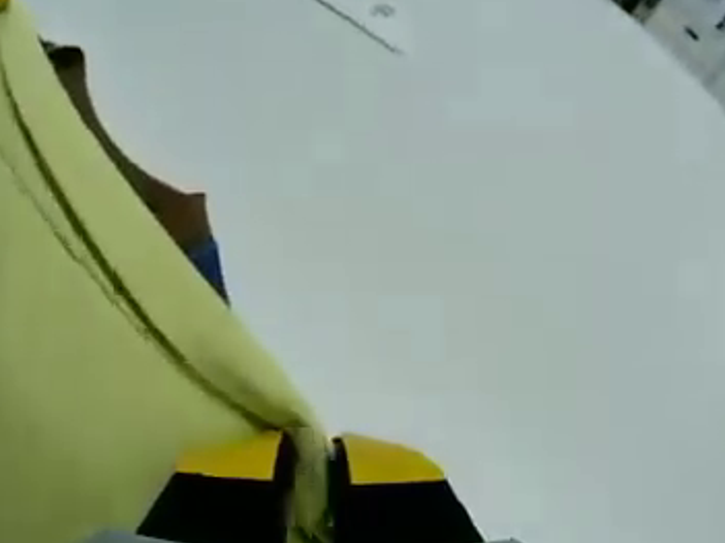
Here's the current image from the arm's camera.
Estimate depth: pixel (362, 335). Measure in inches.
5.8 inches
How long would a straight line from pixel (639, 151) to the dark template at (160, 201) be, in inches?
13.2 inches
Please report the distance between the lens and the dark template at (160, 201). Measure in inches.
5.5 inches
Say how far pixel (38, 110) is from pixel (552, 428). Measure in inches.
9.7 inches
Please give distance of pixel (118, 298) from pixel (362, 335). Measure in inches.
3.2 inches
